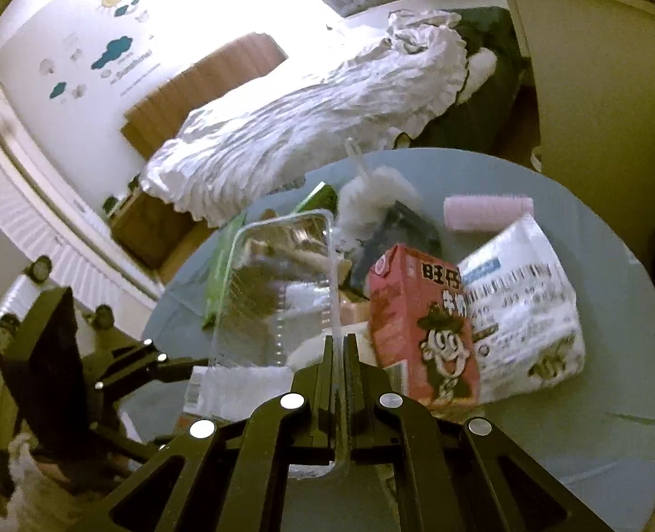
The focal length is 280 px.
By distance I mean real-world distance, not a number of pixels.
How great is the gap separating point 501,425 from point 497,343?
2.00 inches

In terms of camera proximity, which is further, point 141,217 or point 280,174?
point 141,217

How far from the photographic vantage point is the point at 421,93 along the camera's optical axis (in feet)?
2.085

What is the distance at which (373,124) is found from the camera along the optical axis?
0.587m

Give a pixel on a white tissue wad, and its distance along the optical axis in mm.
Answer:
(374, 196), 217 mm

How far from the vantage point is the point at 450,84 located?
667mm

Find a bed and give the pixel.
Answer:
(310, 109)

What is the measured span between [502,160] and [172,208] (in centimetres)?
204.9

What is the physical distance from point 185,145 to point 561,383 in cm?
213.8

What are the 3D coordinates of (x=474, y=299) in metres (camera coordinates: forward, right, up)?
(0.157, 0.090, -0.020)

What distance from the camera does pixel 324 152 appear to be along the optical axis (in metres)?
0.551

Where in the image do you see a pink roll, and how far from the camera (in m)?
(485, 210), 0.192 m

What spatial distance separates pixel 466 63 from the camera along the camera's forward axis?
2.360ft

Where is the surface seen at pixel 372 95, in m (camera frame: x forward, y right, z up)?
(0.655, 0.117, 0.456)

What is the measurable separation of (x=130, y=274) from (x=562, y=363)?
181.5 cm

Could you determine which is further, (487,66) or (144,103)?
(144,103)

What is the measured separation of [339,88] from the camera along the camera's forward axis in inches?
43.43

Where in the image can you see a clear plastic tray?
[278,293]

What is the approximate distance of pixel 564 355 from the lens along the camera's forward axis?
0.110m

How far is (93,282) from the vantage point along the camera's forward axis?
916 millimetres

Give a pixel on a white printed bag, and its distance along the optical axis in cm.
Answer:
(522, 311), 13.2 cm

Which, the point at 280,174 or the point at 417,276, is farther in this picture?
the point at 280,174
